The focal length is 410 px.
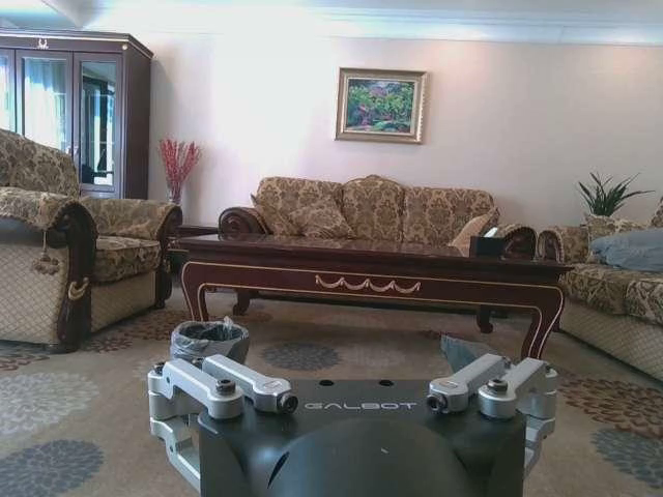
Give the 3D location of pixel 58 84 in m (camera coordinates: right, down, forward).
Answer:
(-2.357, -1.471, 3.538)

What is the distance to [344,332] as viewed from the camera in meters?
2.278

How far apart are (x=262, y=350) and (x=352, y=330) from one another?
61.7cm

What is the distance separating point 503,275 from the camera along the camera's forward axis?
5.665 ft

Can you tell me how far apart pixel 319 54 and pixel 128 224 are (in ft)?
7.839

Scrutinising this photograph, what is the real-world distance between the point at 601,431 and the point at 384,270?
93.4cm

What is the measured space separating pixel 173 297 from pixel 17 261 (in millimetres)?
1258

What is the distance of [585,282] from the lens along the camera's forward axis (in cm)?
214.2

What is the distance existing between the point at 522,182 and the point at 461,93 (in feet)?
3.241

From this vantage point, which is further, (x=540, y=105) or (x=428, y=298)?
(x=540, y=105)

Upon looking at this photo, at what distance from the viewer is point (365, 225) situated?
11.445ft

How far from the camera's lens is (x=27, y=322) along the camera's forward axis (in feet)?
5.408

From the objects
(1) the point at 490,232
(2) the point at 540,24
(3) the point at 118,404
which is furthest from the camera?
(2) the point at 540,24

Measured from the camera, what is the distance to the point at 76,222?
167.0cm

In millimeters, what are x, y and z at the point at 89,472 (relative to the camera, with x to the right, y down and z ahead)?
(-571, 535, 970)

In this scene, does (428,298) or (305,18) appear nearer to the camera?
(428,298)

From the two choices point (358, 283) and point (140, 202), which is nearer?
point (358, 283)

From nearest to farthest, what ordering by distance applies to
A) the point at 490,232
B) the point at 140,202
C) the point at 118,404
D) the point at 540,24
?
the point at 118,404 < the point at 490,232 < the point at 140,202 < the point at 540,24

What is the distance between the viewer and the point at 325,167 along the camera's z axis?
382.4 centimetres

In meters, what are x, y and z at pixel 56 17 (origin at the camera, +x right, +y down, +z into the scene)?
(-2.478, -2.154, 3.696)

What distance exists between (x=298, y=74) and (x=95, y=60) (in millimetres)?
1754

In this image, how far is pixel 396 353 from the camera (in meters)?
1.979

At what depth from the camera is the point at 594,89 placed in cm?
359.8
